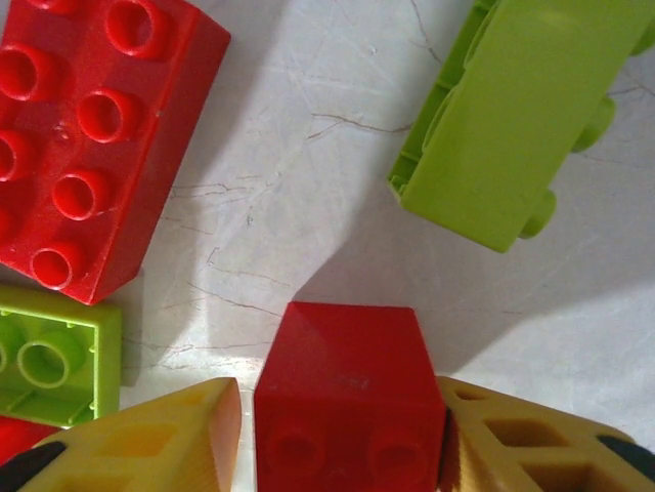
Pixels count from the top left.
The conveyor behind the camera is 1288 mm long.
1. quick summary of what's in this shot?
Red and green plastic blocks on a pale surface, with a red one between two yellow gripper fingers.
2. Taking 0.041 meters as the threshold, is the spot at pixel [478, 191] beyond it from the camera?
Yes
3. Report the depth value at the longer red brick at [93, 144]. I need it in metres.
0.074 meters
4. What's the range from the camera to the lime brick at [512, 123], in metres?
0.058 meters
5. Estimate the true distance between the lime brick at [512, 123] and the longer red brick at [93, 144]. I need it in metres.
0.072 meters
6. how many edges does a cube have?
A cube has 12 edges.
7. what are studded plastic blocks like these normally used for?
They snap together so kids can build things.
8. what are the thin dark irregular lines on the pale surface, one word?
Cracks
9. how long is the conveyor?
1288 mm
